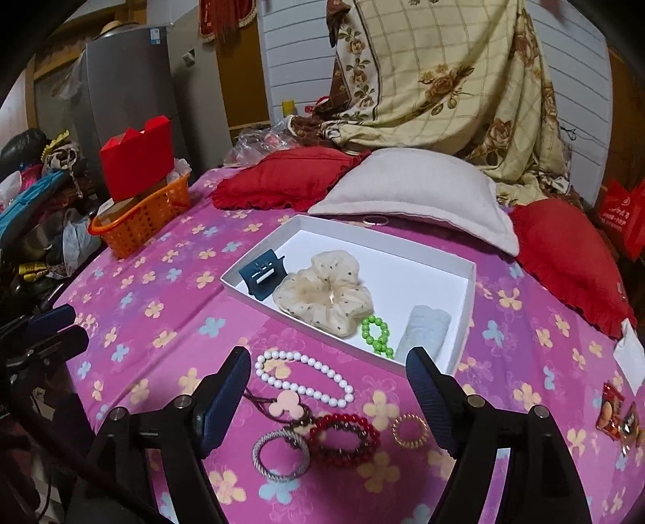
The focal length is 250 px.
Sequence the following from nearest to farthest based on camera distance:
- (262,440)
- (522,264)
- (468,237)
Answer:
(262,440) → (522,264) → (468,237)

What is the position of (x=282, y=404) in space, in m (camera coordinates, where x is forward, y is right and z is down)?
(0.241, -0.045, 0.125)

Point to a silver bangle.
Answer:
(279, 455)

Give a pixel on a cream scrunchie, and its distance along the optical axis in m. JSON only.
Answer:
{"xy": [324, 296], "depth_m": 0.319}

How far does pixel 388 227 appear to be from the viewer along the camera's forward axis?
0.476m

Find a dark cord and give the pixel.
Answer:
(262, 401)

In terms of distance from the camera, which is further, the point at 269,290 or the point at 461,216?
the point at 461,216

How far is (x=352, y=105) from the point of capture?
2.805 feet

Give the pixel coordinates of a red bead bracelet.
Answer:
(345, 439)

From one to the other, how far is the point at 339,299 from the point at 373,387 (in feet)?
0.374

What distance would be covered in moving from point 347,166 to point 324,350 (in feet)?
1.384

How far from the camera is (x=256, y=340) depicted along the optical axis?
0.310 meters

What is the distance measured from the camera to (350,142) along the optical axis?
78.8 cm

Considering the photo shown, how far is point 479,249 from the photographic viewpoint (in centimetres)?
40.7

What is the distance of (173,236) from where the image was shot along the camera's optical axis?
538 mm

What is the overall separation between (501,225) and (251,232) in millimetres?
504

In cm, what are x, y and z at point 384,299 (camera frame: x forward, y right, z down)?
(34.3, 8.3, 1.8)

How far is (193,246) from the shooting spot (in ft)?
1.624

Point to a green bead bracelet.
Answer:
(377, 330)

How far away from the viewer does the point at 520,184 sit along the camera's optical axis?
27.73 inches

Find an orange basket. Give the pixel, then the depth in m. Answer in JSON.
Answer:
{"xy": [141, 222], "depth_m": 0.489}

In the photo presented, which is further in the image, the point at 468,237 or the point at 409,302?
the point at 468,237

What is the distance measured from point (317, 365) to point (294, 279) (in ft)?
0.404
